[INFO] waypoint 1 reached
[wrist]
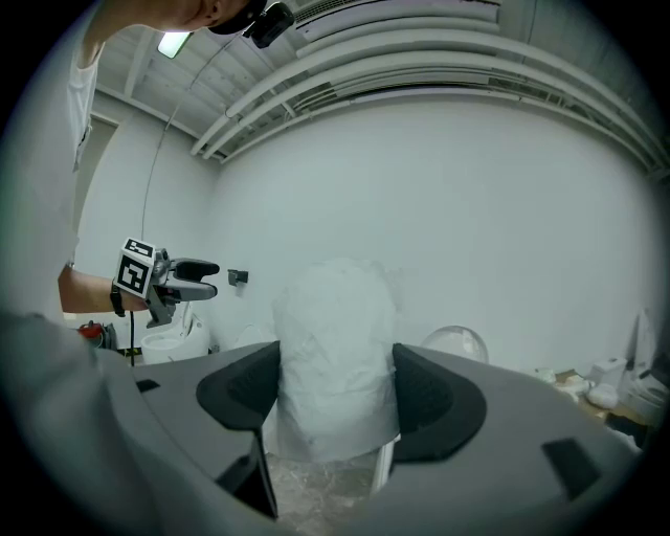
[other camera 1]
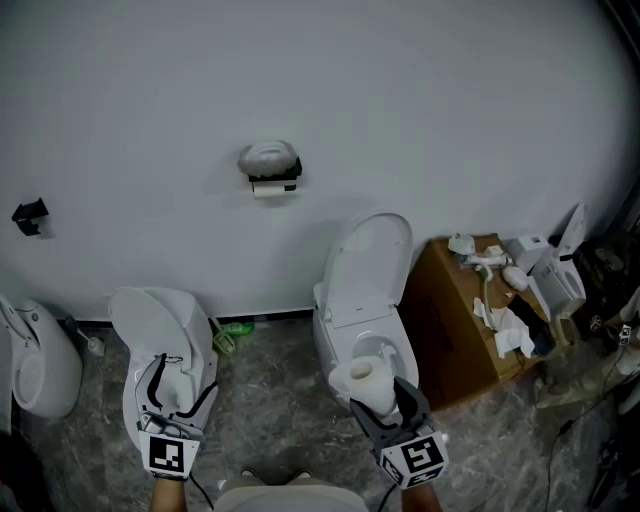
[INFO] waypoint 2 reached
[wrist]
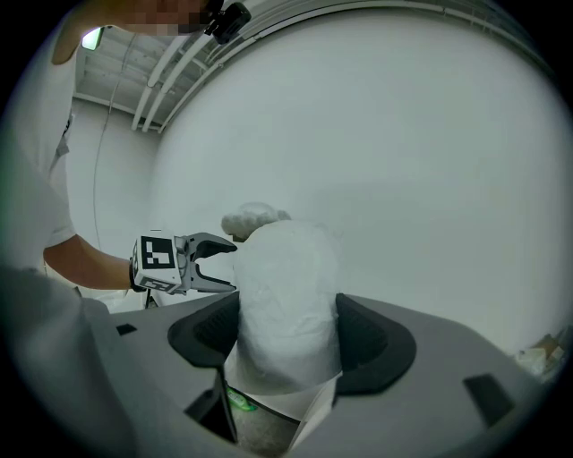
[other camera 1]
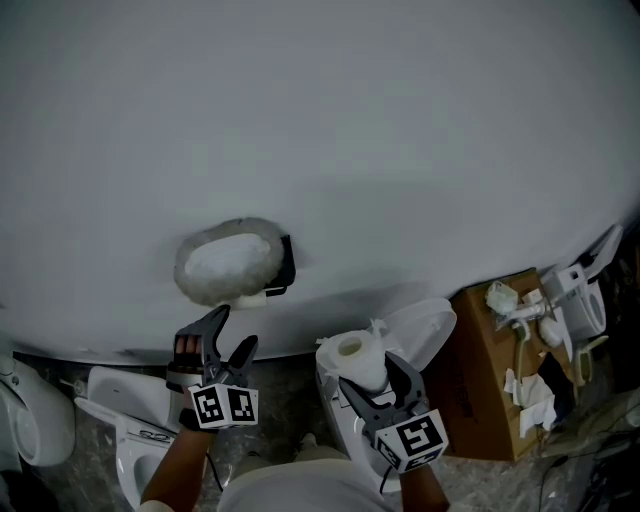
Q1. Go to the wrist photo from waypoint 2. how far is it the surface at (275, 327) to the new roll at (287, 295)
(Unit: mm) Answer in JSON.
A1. {"result_mm": 21}

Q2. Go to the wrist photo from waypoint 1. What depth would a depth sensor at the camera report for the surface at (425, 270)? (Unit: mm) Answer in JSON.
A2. {"result_mm": 714}

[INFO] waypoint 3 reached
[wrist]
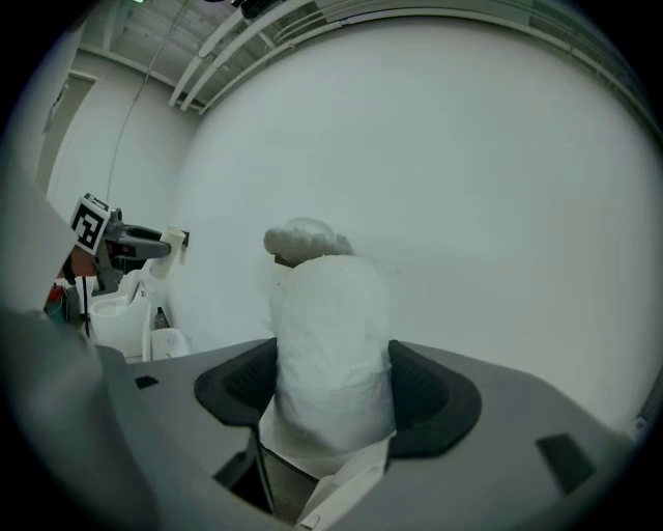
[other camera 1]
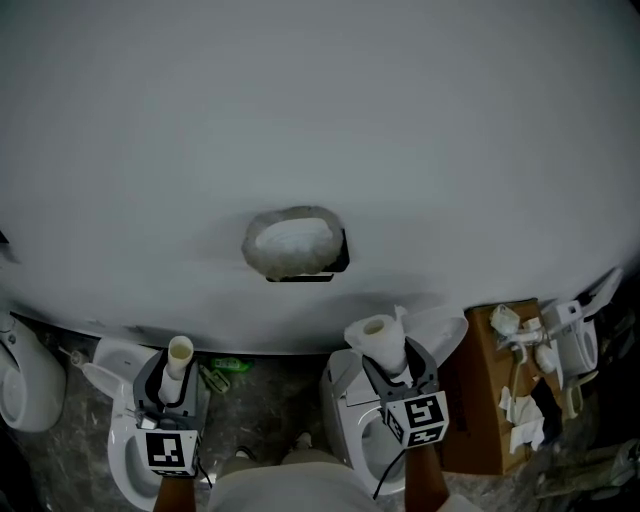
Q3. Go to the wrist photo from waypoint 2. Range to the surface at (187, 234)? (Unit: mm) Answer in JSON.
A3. {"result_mm": 655}

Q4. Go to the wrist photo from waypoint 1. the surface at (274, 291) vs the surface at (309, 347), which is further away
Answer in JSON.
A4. {"result": "surface at (274, 291)"}

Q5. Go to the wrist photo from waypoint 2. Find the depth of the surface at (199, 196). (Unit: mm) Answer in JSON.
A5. {"result_mm": 599}

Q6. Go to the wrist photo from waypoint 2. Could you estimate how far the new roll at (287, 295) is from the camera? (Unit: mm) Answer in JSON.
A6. {"result_mm": 73}

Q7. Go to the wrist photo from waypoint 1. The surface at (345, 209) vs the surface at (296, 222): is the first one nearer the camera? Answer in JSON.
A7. {"result": true}

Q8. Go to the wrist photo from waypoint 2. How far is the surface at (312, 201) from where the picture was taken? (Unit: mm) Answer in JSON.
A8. {"result_mm": 334}

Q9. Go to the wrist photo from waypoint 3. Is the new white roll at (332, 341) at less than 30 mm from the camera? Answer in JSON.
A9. {"result": false}

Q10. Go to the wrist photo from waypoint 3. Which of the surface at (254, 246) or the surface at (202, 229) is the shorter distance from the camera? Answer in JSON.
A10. {"result": "surface at (254, 246)"}

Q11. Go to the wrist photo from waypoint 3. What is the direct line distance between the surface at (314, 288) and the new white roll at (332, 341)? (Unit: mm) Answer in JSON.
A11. {"result_mm": 29}

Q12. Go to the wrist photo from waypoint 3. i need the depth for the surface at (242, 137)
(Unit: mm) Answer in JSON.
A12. {"result_mm": 591}

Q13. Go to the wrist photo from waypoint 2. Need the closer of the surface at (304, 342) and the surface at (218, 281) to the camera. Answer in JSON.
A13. {"result": "surface at (304, 342)"}

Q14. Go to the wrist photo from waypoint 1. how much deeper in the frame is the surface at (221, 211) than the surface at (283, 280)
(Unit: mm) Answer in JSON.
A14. {"result_mm": 507}

